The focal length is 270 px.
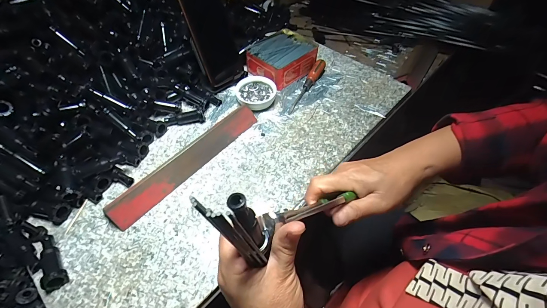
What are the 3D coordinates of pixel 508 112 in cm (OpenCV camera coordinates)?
(28.6, -5.0, 32.9)

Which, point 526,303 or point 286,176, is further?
point 286,176

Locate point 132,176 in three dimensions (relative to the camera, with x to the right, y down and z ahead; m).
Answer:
(-0.211, 0.034, 0.404)

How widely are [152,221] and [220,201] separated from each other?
91 millimetres

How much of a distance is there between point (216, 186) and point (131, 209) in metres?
0.12

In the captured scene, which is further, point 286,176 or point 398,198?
point 286,176

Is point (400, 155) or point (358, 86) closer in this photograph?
point (400, 155)

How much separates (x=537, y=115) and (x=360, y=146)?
214mm

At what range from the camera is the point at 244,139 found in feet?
1.48

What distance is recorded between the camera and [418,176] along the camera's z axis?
307 mm

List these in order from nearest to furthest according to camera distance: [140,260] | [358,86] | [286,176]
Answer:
[140,260] < [286,176] < [358,86]

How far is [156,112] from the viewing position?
476 mm

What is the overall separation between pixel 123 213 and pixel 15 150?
16.7 centimetres

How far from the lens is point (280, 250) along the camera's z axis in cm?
21.8

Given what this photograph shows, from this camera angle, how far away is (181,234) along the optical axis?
349 mm

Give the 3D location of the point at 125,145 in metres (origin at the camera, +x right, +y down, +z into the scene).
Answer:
(-0.231, -0.014, 0.422)

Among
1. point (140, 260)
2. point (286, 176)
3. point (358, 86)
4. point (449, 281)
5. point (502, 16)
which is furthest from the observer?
point (502, 16)

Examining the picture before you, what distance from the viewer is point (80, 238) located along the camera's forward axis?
1.130ft

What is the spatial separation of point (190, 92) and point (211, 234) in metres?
0.26

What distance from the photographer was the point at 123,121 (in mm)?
413

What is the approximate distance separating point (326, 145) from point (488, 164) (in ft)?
0.69

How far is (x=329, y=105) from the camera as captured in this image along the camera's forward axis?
506mm

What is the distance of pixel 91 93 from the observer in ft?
1.40
